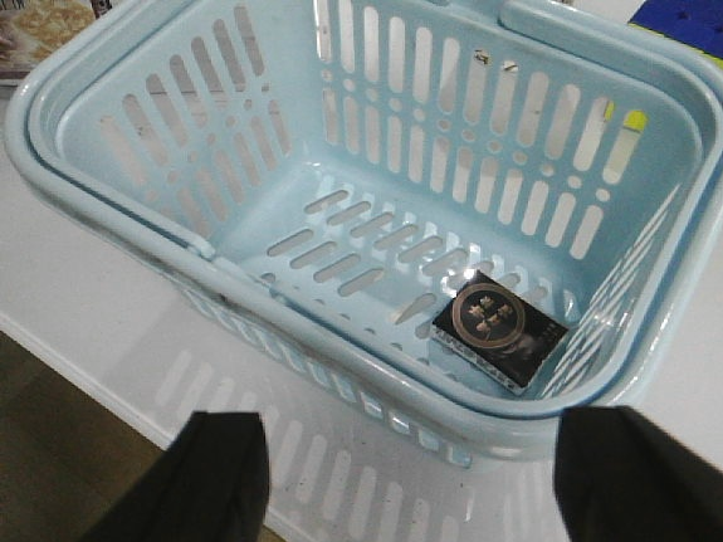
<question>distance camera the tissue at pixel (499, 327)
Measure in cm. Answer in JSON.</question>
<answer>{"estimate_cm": 40.2}</answer>
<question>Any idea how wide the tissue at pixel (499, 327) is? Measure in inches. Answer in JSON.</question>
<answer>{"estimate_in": 2.8}</answer>
